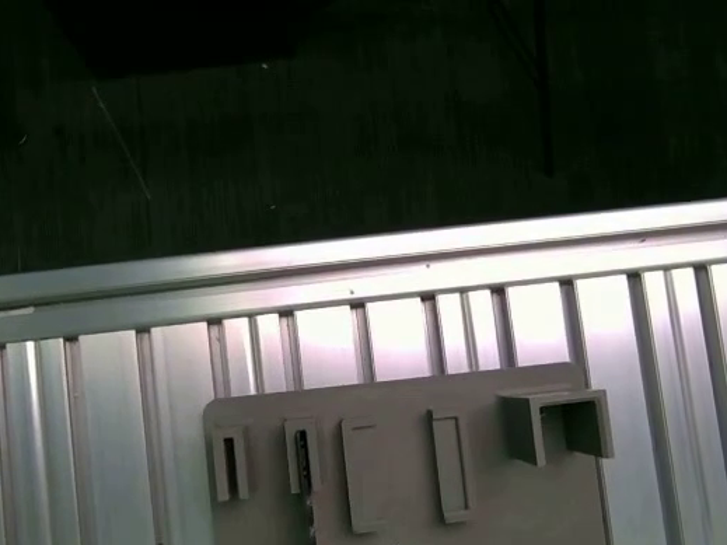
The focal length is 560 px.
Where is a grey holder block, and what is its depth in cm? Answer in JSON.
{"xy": [561, 423], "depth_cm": 30.0}
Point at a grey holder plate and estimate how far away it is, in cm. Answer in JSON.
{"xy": [467, 470], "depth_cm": 28.4}
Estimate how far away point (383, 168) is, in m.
1.130
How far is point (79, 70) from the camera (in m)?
1.126
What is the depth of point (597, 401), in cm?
26.4
